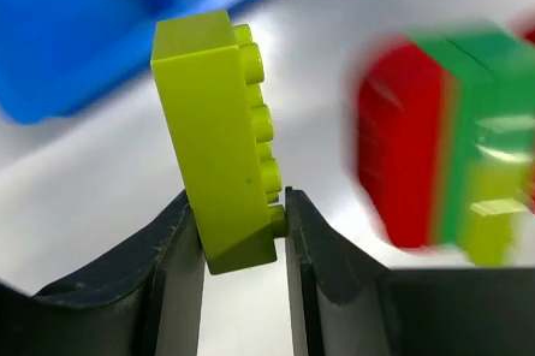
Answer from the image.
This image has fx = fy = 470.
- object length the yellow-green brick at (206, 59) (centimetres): 6.7
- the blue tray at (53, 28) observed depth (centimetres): 26.7
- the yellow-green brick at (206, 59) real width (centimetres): 2.3
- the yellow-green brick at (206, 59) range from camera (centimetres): 10.0
